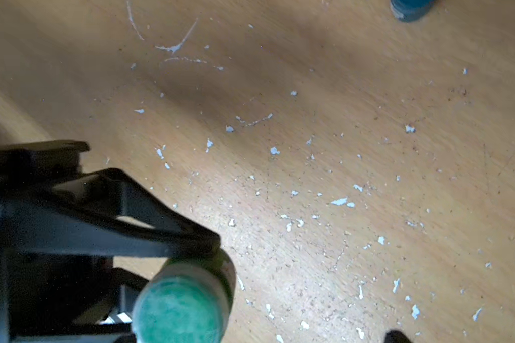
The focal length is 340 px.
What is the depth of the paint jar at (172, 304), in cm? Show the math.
Actual size ~ 3.2 cm
Edge pixels: (138, 296), (228, 319)
Size in the image = sqrt((228 - 138)**2 + (319 - 296)**2) = 93 px
Distance = focal length * actual size / size in the image = 340 * 3.2 / 93 = 11.7 cm
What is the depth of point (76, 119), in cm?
38.9
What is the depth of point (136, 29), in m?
0.359
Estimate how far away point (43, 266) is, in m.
0.152
